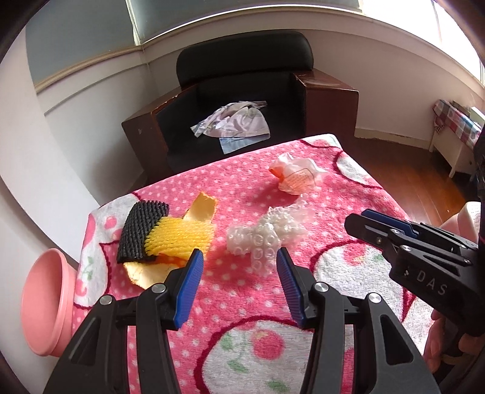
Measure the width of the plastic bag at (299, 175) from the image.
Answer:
6.5 cm
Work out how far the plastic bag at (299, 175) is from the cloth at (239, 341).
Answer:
20.0 cm
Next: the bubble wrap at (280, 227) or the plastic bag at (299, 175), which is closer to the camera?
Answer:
the bubble wrap
